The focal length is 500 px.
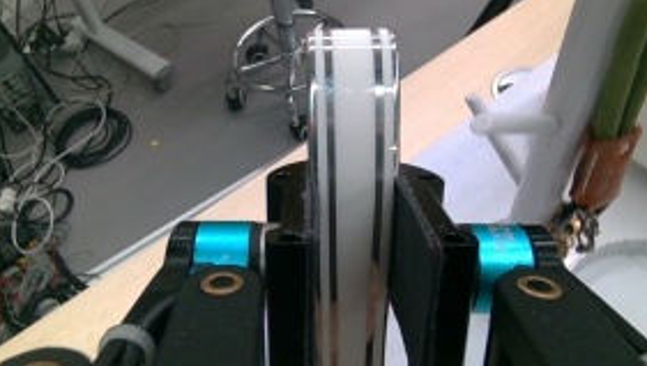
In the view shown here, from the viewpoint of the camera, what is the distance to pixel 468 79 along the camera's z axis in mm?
441

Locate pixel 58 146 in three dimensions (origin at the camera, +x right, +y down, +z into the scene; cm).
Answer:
(-73.2, -10.2, 134.6)

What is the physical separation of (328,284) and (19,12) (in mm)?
2135

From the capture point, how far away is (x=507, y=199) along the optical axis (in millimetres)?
340

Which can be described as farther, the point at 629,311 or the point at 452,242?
the point at 629,311

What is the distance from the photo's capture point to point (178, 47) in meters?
1.572

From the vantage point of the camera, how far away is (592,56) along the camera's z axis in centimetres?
16.7

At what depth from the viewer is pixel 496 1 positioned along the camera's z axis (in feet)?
4.490

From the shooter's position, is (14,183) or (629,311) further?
(14,183)

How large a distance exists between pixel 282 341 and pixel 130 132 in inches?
54.59

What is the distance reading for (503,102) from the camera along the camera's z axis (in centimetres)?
39.4

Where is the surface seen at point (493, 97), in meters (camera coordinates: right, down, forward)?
(0.143, -0.072, 0.426)

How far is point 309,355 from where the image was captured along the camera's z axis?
0.089 m

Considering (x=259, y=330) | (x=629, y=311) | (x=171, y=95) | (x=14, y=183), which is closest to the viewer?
(x=259, y=330)

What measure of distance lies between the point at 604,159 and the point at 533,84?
23.3 centimetres

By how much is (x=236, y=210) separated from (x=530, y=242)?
319 mm

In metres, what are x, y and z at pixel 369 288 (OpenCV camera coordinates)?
(0.008, 0.019, 0.089)

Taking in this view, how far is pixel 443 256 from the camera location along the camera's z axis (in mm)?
76

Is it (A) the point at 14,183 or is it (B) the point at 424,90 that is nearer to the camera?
(B) the point at 424,90

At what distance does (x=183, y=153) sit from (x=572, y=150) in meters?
1.187

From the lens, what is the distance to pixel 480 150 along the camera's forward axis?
1.201ft

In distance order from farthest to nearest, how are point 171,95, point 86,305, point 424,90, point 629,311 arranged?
point 171,95, point 424,90, point 86,305, point 629,311

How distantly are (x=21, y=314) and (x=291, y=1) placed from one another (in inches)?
36.24
